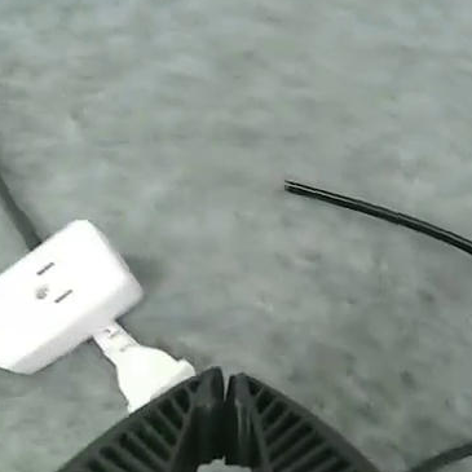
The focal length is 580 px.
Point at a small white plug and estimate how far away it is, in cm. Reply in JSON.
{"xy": [74, 283], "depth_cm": 19.3}
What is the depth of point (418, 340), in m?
0.21
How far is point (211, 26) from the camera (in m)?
0.27
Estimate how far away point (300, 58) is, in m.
0.26
